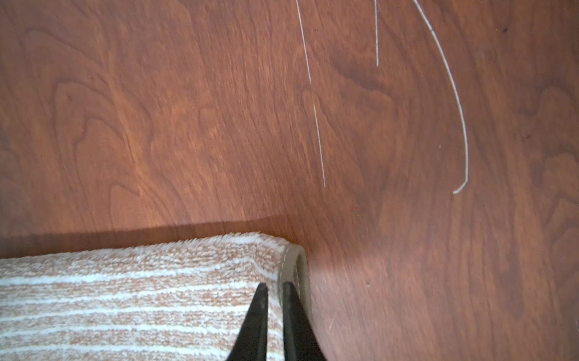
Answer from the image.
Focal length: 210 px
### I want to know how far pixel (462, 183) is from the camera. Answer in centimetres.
About 12.3 cm.

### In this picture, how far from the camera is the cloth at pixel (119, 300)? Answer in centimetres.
About 12.6 cm.

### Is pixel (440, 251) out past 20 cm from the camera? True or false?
False.

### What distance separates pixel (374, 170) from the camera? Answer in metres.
About 0.126 m.

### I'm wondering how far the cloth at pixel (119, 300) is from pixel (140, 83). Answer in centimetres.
About 13.1 cm.

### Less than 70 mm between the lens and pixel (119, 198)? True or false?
False.

